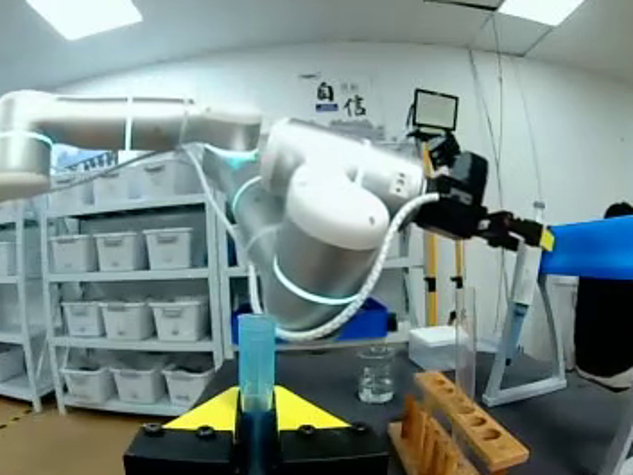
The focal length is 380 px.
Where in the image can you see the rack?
(461,454)

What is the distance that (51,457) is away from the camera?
1.344m

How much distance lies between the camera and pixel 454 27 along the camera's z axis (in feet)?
8.137

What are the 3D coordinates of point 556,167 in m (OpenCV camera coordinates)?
(2.075, -0.603, 2.725)

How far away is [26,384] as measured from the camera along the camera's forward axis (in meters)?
2.020

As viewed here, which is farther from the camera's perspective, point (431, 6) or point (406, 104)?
point (406, 104)

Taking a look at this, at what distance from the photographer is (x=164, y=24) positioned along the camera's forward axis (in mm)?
2189

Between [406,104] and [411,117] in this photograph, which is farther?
[406,104]

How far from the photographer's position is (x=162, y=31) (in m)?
2.272

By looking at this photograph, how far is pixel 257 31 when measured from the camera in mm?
2487

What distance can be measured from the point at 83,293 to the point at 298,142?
8.757ft

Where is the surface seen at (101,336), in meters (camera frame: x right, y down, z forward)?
(-1.330, 0.617, 2.031)

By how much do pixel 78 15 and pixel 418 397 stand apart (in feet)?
8.676

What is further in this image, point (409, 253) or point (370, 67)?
point (370, 67)

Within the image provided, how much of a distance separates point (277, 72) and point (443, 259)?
1.811 meters

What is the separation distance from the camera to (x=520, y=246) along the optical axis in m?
0.491

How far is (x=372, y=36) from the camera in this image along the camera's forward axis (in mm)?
2643

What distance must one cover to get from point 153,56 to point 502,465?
3.187 metres
